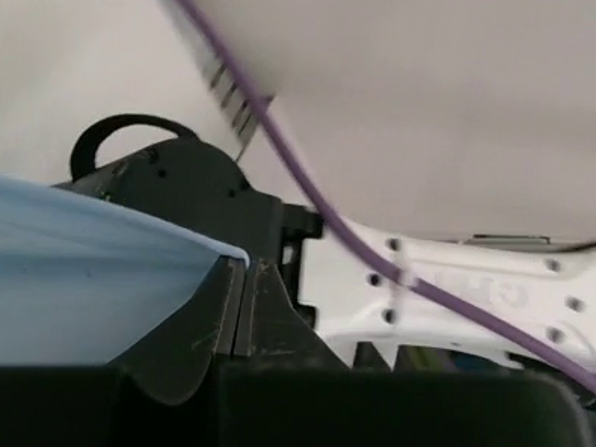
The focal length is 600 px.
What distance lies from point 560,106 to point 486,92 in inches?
3.03

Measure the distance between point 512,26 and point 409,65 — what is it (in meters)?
0.116

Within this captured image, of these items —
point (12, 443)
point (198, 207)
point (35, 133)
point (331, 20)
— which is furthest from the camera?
point (331, 20)

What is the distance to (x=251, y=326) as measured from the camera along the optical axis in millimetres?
97

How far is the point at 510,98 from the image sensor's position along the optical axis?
2.137 ft

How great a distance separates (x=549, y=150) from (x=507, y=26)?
6.71 inches

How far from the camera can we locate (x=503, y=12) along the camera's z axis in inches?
22.84

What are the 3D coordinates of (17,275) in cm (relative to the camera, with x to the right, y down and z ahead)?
(-8.8, 1.6, 18.2)

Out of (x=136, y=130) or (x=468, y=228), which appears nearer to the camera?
(x=136, y=130)

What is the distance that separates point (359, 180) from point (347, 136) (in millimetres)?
81

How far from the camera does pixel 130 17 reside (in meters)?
0.543

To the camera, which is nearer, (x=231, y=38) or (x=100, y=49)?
(x=100, y=49)

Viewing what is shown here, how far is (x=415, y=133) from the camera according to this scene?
2.410ft

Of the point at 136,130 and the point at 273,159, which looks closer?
the point at 136,130

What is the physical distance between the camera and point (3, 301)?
181 mm

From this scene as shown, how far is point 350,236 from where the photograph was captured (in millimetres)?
288

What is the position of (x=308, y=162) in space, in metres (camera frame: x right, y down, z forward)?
(0.014, -0.087, 0.838)

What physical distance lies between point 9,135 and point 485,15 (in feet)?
1.487

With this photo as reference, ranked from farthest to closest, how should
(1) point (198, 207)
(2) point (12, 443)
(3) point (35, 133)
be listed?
(3) point (35, 133)
(1) point (198, 207)
(2) point (12, 443)

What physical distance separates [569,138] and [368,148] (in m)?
0.238

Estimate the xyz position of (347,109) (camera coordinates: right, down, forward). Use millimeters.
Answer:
(62, -143, 741)

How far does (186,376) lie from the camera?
0.245 feet

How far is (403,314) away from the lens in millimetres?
287
